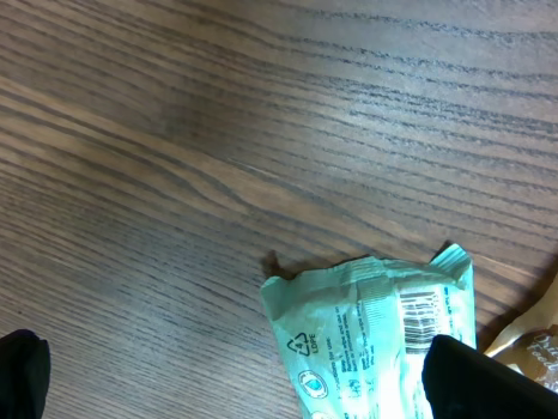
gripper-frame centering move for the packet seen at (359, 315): right by 5.2 centimeters, down by 2.9 centimeters
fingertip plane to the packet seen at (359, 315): 4.8 centimeters
